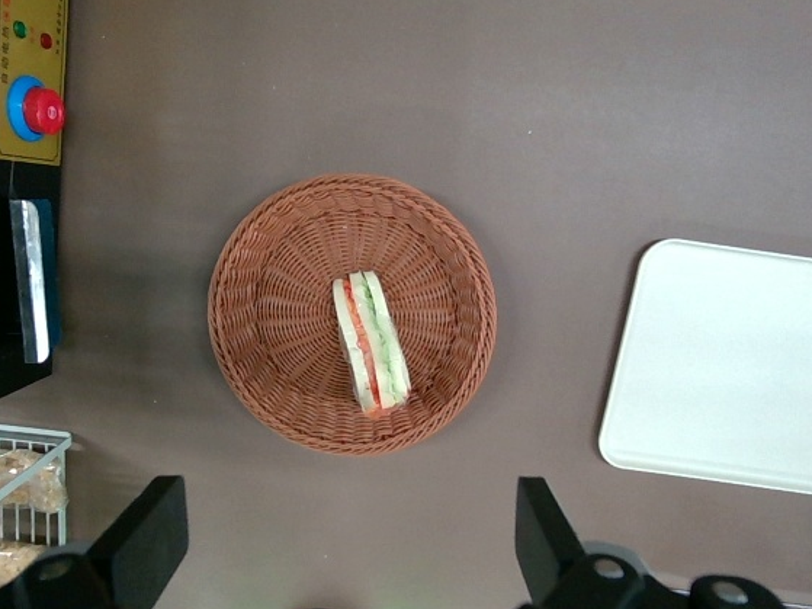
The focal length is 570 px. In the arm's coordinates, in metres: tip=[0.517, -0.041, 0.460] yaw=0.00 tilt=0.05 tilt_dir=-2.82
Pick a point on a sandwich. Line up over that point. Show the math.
Sandwich: pixel (369, 340)
Going straight down, the gripper lands at: (403, 279)
Offset right in the image ≈ -0.030 m
Offset up in the image ≈ -0.050 m
Image right, in the arm's axes = (cos(yaw), sin(yaw)) = (cos(0.00), sin(0.00)) = (1.000, 0.000)
Image up, in the arm's axes = (-sin(yaw), cos(yaw)) = (0.000, 1.000)
Move = offset right · image right + offset up · image up = -0.030 · (1.000, 0.000) + (-0.050) · (0.000, 1.000) = (-0.030, -0.050) m
Goal = tip + move = (0.517, -0.041) + (-0.030, -0.050) = (0.487, -0.091) m
Distance to move = √((-0.030)² + (-0.050)²) = 0.058 m
Lined up before the move (within 0.02 m)? 0.058 ≥ 0.02, so no
